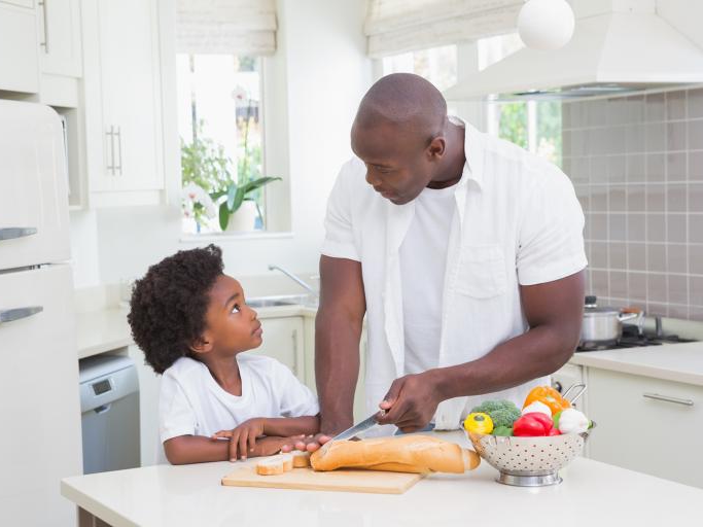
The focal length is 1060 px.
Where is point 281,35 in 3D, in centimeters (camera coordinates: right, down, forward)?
(-32, -104, 482)

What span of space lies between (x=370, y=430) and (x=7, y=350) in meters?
1.17

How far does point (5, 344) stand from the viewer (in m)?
2.75

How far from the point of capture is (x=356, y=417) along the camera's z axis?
4.21m

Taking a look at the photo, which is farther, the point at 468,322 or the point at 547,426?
the point at 468,322

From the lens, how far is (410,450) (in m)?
1.61

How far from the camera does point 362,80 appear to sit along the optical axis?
5.00m

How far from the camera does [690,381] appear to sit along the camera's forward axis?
278 centimetres

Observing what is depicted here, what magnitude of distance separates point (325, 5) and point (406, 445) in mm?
3544

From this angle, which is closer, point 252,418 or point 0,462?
point 252,418

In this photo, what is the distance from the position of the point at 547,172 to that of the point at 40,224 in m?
1.57

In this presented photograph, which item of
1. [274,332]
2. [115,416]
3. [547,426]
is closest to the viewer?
[547,426]

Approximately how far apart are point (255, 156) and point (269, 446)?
320cm

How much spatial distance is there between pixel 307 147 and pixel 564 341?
3.14m

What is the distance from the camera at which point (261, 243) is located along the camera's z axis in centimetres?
476

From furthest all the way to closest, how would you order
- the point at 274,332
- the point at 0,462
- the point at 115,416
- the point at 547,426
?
the point at 274,332 > the point at 115,416 > the point at 0,462 > the point at 547,426

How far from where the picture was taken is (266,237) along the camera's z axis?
4753mm

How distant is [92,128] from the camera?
154 inches

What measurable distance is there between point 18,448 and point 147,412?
1018 mm

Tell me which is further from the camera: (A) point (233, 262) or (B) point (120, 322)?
(A) point (233, 262)

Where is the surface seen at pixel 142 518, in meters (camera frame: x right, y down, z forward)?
(-0.30, 0.36, 1.52)

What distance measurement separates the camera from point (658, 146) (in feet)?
11.6

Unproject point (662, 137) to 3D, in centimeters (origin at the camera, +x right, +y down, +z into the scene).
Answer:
(103, -42, 353)
